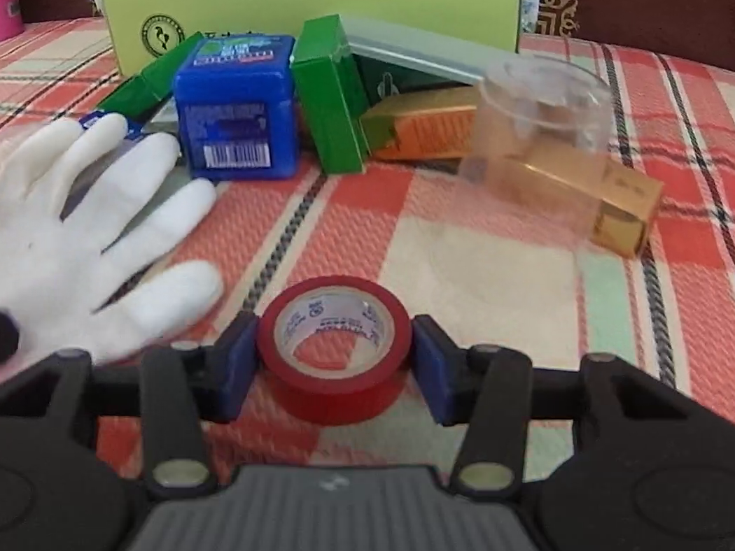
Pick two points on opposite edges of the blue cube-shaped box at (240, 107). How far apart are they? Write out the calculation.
True span ~ 5.5 cm
Endpoints: (175, 111), (294, 105)
Span in the image = sqrt((294 - 175)**2 + (111 - 105)**2) = 119 px
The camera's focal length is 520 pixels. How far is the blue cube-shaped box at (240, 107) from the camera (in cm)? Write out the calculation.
Depth = focal length * true span / span in the image = 520 * 5.5 / 119 = 24.0 cm
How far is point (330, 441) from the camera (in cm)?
13.9
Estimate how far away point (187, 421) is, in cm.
6.9
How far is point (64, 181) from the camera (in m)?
0.204
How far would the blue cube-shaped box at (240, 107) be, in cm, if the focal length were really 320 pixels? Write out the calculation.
Depth = focal length * true span / span in the image = 320 * 5.5 / 119 = 14.8 cm
